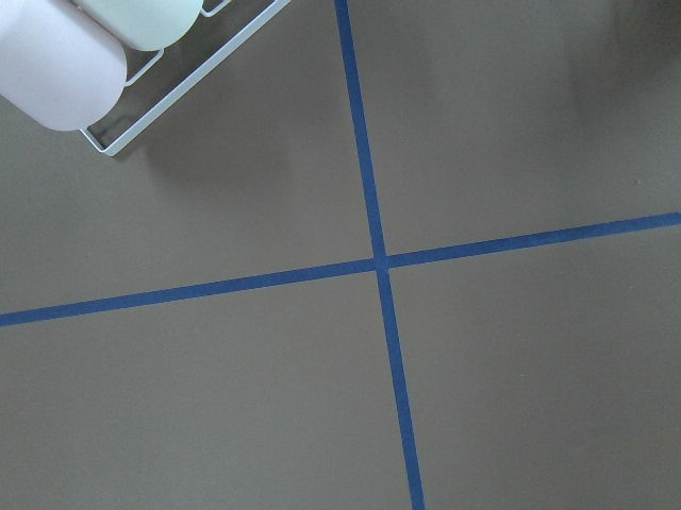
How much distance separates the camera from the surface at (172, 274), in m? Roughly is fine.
Roughly 0.40 metres
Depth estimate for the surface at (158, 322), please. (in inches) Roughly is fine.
Roughly 16 inches
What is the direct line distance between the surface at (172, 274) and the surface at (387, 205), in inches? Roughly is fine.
Roughly 7 inches
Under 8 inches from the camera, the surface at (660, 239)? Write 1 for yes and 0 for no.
0
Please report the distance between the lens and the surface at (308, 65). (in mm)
Roughly 400 millimetres
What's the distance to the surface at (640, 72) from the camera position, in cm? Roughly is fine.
Roughly 39 centimetres
